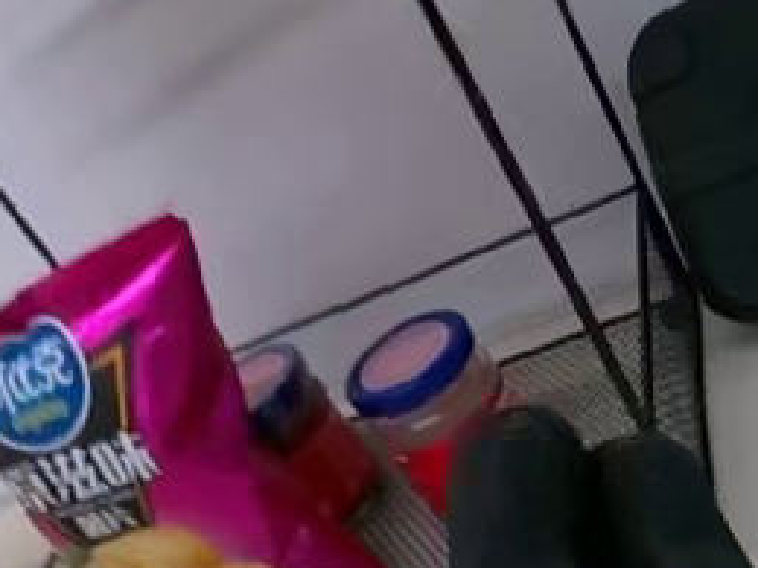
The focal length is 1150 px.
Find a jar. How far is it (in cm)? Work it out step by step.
Location: (427, 383)
Edge pixels: (387, 444), (493, 362)
Apparent size = sqrt((493 - 387)**2 + (444 - 362)**2) = 134 px
Actual size ~ 5.4 cm
Distance = focal length * actual size / apparent size = 1150 * 5.4 / 134 = 46.3 cm
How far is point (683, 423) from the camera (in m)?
0.474
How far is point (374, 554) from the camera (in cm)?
51.3
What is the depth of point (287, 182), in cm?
58.2
